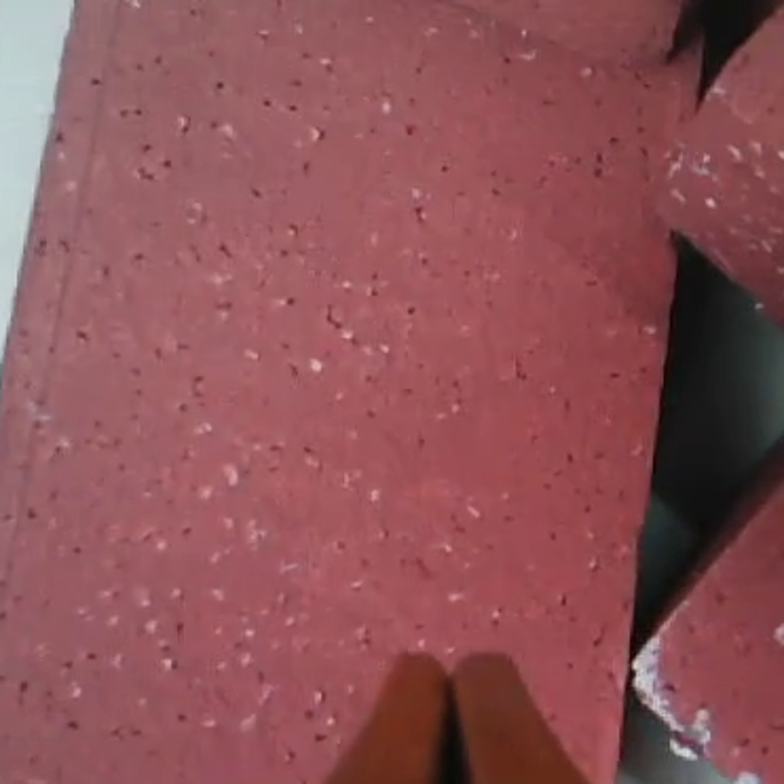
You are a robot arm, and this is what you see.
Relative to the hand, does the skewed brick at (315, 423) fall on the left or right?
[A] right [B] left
[B] left
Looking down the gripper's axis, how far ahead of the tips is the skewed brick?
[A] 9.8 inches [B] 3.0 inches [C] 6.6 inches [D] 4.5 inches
[B] 3.0 inches
